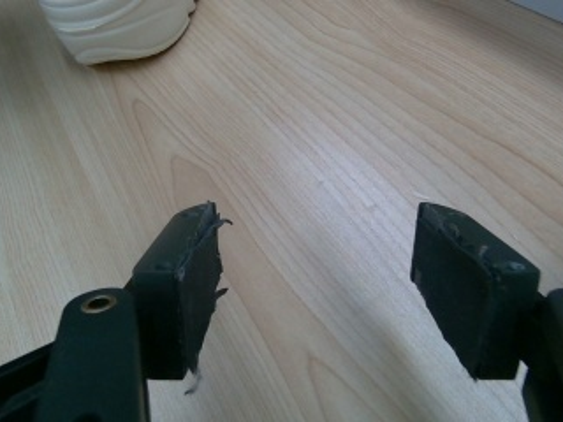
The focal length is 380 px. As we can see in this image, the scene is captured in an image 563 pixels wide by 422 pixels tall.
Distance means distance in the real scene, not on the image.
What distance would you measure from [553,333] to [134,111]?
234mm

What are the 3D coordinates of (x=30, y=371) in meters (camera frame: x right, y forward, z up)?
(-0.043, 0.065, -0.027)

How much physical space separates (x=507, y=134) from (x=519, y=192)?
0.102 ft

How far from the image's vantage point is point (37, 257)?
0.651ft

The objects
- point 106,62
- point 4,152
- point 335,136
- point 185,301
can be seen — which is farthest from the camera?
point 106,62

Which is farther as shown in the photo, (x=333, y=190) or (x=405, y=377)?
(x=333, y=190)

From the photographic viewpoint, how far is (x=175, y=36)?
25.5 centimetres

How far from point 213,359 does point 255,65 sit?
0.167m

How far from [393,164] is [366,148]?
1.6 centimetres

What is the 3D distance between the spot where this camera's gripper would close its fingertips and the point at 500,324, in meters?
0.054

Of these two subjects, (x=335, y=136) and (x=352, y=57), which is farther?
(x=352, y=57)

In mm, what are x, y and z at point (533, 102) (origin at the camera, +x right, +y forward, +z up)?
(120, 179, 52)

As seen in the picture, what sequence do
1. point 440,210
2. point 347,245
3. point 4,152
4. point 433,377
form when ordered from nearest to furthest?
point 440,210
point 433,377
point 347,245
point 4,152

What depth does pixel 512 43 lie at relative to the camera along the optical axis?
0.199 metres

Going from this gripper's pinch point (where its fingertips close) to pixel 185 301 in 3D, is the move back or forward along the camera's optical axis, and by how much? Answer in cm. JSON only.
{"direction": "back", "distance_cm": 4.0}

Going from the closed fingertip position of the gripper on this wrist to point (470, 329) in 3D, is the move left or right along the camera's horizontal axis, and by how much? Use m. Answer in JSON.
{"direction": "right", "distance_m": 0.028}

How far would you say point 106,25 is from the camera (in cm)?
23.0

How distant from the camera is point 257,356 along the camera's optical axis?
15.2cm

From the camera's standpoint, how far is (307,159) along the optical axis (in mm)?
191

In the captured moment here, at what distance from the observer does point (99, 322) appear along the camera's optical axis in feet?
0.208

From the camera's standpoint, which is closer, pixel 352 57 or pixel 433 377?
pixel 433 377

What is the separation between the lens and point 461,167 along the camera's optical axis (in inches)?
6.74

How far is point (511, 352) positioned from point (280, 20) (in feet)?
0.770

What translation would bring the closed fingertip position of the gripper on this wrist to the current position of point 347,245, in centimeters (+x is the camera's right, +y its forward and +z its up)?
(1.8, 5.3, -0.8)

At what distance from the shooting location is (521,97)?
182 mm

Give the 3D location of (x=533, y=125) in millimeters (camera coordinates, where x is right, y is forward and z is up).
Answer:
(116, 173, 39)

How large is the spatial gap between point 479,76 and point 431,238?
0.143m
